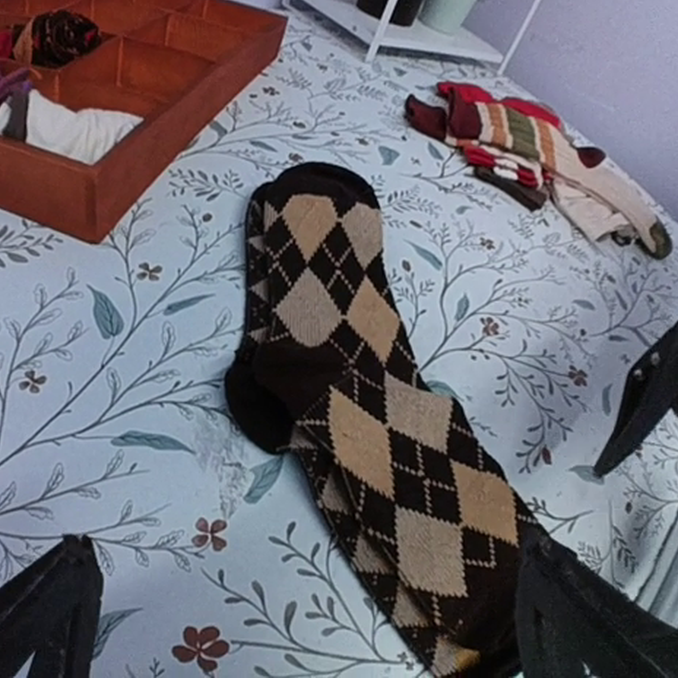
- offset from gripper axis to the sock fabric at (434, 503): right by 2.2 in, then down by 3.0 in
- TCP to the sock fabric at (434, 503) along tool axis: 3.5 in
